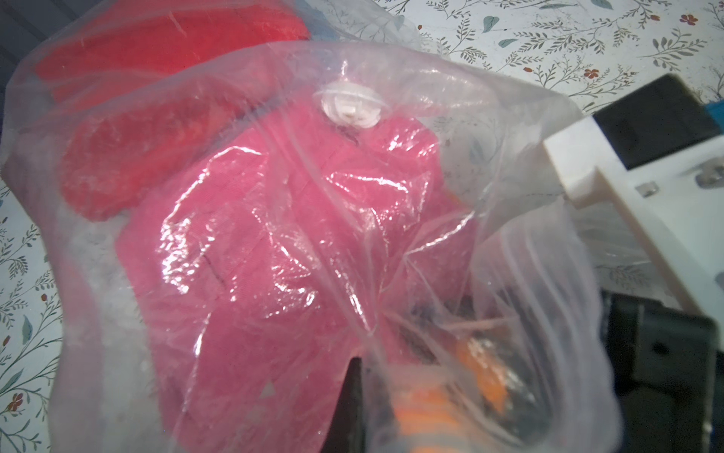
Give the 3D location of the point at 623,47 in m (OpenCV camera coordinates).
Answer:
(0.298, -0.189, 0.287)

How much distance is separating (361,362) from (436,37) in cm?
38.0

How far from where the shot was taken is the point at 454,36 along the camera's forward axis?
1.077 ft

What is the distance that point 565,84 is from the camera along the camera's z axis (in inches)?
11.12

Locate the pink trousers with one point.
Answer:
(274, 255)

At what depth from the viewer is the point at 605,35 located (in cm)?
29.6

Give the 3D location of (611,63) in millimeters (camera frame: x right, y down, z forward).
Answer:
(281, -169, 283)

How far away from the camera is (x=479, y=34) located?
324 millimetres

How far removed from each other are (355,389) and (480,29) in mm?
409

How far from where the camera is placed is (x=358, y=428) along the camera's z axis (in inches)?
2.57

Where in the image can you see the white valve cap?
(351,106)

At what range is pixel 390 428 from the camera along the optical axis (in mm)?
65

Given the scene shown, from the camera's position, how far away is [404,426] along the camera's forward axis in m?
0.097

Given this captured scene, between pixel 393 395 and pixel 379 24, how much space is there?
0.413 metres

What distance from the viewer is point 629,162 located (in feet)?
0.298

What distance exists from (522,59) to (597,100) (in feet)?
0.295
